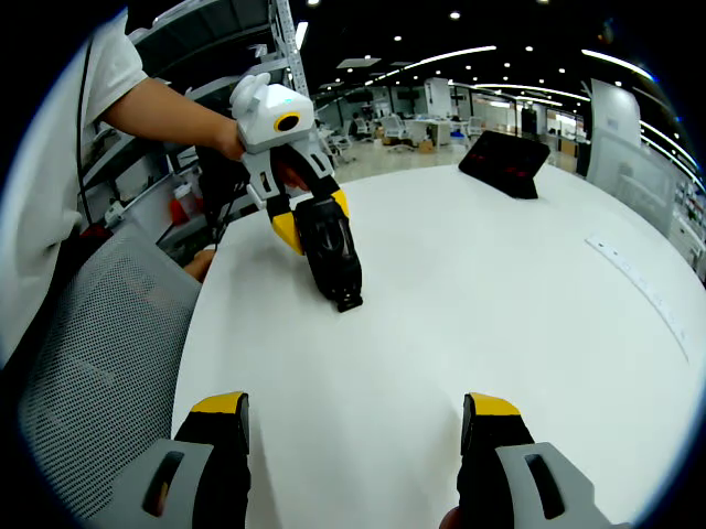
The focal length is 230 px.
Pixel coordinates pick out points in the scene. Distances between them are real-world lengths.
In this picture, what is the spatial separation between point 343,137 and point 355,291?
17.782 feet

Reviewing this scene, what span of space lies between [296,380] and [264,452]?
0.210ft

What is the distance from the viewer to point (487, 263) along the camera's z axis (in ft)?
0.748

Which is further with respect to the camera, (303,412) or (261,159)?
(261,159)

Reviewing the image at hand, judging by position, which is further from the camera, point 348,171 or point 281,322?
point 348,171

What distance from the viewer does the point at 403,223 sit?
12.66 inches

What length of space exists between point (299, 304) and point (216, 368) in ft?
0.355

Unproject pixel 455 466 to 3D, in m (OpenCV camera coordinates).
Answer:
(0.060, 0.113, 0.099)

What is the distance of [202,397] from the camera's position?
0.522 ft

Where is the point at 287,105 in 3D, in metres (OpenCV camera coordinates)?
(-0.066, -0.167, 0.169)

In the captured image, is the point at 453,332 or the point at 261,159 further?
the point at 261,159

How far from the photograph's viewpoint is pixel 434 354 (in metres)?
0.165

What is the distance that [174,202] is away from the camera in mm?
907

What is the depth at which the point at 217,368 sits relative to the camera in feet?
0.602

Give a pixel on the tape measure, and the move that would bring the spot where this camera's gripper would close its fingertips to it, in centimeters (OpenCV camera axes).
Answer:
(332, 254), offset (-2.5, -8.5, 7.7)

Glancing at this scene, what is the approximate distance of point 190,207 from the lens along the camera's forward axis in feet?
2.933

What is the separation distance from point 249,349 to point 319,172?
20.3 cm

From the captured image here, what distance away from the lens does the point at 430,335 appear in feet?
0.585
